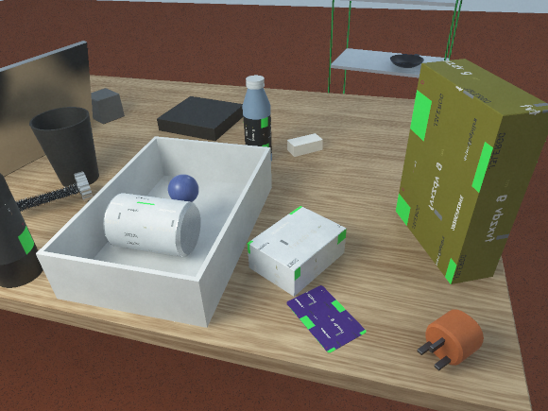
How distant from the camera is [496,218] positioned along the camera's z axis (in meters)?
0.49

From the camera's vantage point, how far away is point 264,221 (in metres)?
0.66

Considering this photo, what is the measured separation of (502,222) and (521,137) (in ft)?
0.36

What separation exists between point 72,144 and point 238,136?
0.32 m

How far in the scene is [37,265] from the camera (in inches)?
22.43

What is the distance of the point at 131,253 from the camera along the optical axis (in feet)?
1.97

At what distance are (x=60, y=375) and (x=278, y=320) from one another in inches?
36.08

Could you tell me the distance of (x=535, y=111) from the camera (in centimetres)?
41.7

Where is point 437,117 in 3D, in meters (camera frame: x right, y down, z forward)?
(0.193, -0.104, 0.520)

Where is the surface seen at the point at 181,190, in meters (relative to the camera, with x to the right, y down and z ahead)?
(-0.125, -0.020, 0.591)

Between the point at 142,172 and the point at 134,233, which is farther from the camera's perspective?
the point at 142,172

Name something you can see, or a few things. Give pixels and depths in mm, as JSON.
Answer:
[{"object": "charger", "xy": [453, 338], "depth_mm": 428}, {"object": "laptop", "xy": [3, 112], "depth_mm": 719}, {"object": "box", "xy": [469, 164], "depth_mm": 472}, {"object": "bolt", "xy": [57, 195], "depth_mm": 684}]

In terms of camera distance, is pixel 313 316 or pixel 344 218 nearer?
pixel 313 316

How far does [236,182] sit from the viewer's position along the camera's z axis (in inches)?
29.08

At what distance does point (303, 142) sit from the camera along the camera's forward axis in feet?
2.67

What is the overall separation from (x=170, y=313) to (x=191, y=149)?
1.021ft

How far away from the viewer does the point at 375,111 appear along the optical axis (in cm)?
97.3
